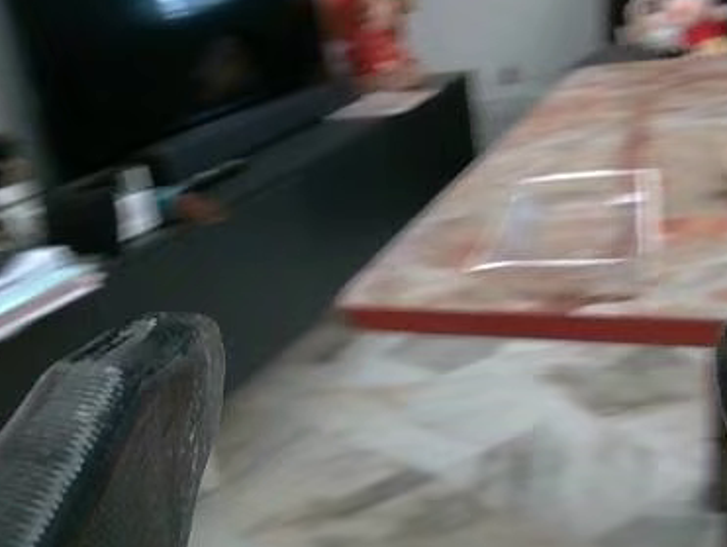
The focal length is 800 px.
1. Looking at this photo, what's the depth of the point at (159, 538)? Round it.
About 8 centimeters.
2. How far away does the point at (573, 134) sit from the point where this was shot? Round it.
About 81 centimeters.
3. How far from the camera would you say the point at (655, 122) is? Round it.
About 80 centimeters.
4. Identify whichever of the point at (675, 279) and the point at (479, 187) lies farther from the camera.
The point at (479, 187).
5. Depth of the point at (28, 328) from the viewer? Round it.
About 102 centimeters.
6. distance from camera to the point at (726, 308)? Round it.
About 40 centimeters.
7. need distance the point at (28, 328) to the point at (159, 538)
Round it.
About 102 centimeters.
